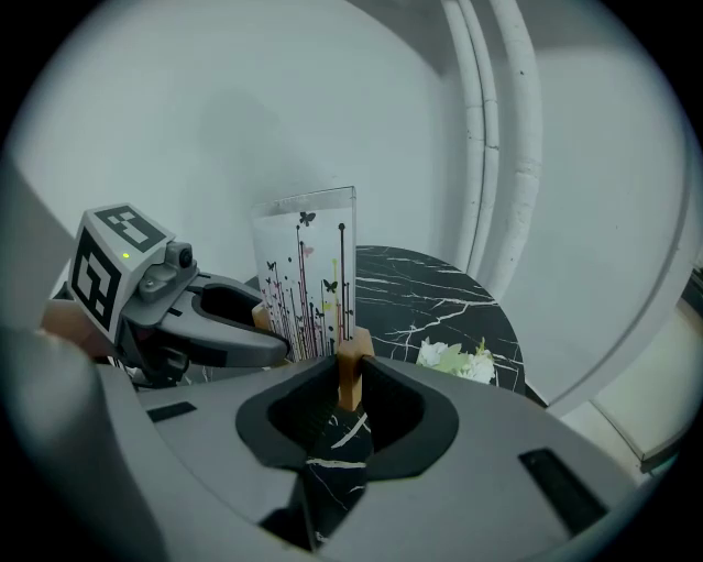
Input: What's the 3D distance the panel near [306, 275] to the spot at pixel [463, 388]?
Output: Around 4.3 inches
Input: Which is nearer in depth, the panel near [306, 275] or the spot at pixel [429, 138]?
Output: The panel near [306, 275]
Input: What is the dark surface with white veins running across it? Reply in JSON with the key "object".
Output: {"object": "table"}
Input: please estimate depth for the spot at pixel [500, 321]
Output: Around 10.8 inches
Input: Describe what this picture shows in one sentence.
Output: Two grippers are at a black marble-patterned table, where a clear panel decorated with flowers and butterflies stands upright in a wooden holder near some white flowers.
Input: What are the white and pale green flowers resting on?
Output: The black marble-patterned table
